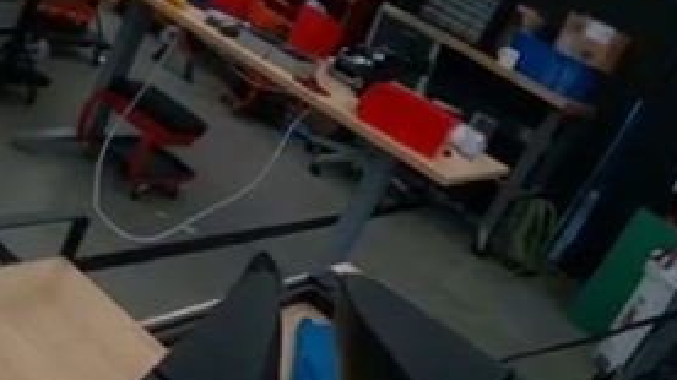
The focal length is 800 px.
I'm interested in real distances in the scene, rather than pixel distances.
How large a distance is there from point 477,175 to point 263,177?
1.850 metres

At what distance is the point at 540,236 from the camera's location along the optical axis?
181.96 inches

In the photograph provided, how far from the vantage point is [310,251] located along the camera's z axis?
366.5 centimetres

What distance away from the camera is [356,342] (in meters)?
0.091

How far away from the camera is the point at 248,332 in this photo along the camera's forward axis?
8.4cm

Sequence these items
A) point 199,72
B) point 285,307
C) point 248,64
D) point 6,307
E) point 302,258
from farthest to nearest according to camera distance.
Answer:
1. point 199,72
2. point 302,258
3. point 248,64
4. point 285,307
5. point 6,307

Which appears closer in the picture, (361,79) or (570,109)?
(361,79)

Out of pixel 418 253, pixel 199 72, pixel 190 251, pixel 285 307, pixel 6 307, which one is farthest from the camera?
pixel 199 72

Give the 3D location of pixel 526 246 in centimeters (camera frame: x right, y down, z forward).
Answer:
(103.0, 31.6, 461.7)

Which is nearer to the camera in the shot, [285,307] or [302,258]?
[285,307]

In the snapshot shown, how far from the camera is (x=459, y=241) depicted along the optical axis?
4.603 m

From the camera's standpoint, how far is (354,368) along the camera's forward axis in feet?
0.302

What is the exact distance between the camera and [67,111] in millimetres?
3739

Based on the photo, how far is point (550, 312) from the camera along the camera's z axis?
424.5 centimetres

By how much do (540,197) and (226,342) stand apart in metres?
4.624

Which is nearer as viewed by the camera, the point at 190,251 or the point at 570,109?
the point at 190,251

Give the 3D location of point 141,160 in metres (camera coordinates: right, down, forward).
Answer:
(-0.839, -0.124, 3.287)

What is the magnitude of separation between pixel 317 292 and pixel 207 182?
9.434 feet

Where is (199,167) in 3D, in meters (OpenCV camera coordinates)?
(-0.706, -0.110, 3.956)

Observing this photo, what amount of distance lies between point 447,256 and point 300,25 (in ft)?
5.714

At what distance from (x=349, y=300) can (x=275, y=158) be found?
4498mm

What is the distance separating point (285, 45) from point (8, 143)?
4.049 feet

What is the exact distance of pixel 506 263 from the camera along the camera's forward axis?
4.619 m
